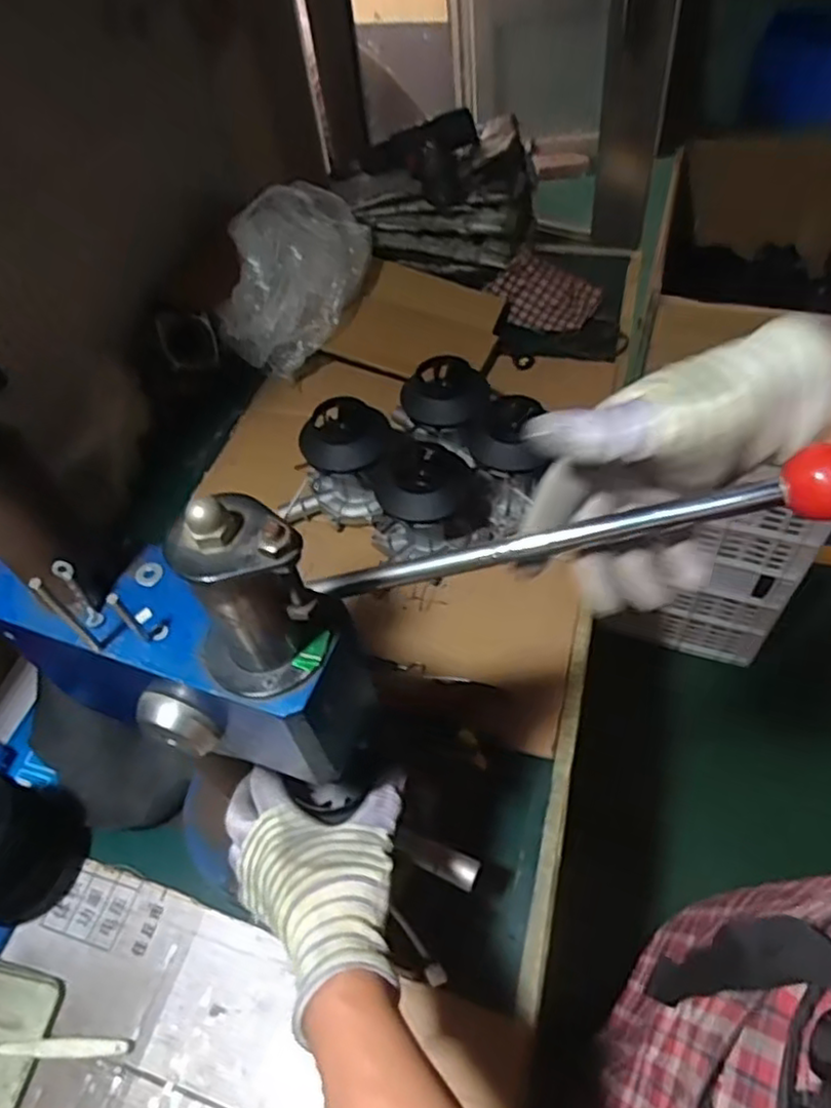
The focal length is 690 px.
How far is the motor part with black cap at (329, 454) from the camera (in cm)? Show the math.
Opposite edges: (338, 396), (338, 527)
Actual size ≈ 16.2 cm
Apparent size = 527 − 396 = 131 px
Distance from the camera = focal length × actual size / apparent size = 690 × 16.2 / 131 = 85.3 cm
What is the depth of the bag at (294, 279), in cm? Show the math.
Opposite edges: (290, 184), (290, 379)
Actual size ≈ 27.8 cm
Apparent size = 379 − 184 = 195 px
Distance from the camera = focal length × actual size / apparent size = 690 × 27.8 / 195 = 98.4 cm
